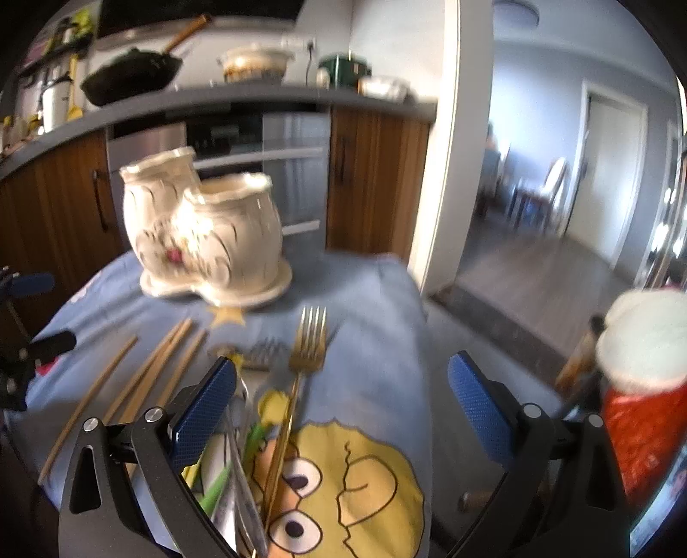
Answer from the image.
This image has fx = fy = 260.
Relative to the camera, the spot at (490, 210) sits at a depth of 277.2 centimetres.
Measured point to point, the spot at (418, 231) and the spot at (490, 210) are 234.7 centimetres apart.
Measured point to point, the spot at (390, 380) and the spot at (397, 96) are 98.4 centimetres apart.
